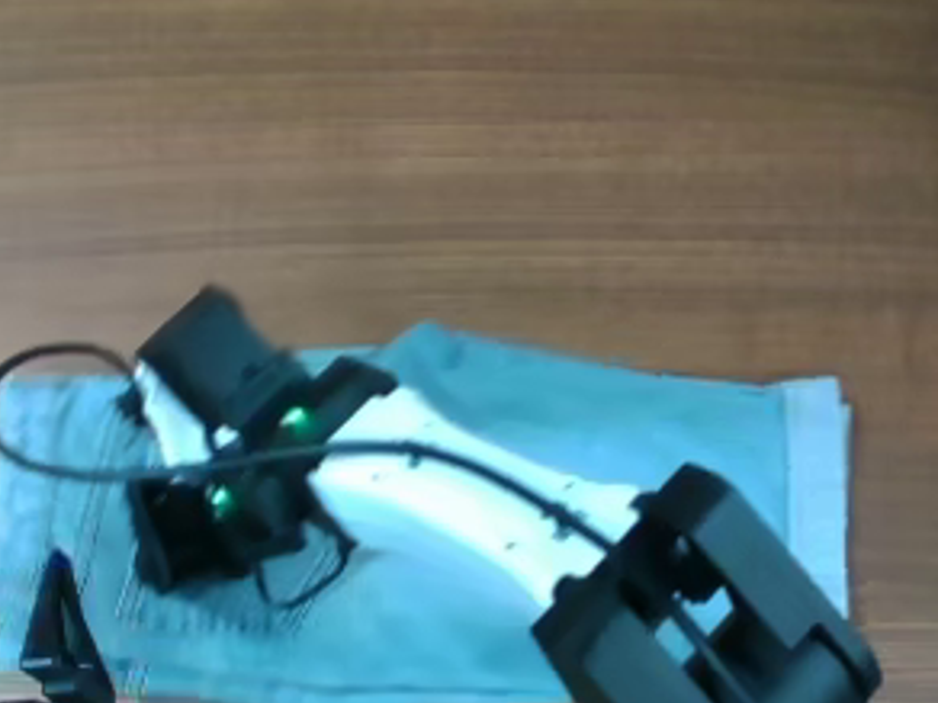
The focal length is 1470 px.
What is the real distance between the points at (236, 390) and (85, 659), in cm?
15.6
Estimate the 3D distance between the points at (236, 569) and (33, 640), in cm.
16.8
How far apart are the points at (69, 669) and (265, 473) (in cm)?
13.0
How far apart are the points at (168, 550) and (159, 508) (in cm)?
2.5
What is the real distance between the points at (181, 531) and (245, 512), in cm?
5.0
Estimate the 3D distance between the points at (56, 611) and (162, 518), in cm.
12.5
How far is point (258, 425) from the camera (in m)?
0.741
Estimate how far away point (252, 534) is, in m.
0.809
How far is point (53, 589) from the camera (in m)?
0.720
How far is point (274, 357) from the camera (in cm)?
74.5
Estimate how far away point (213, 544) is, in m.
0.822
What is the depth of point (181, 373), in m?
0.754
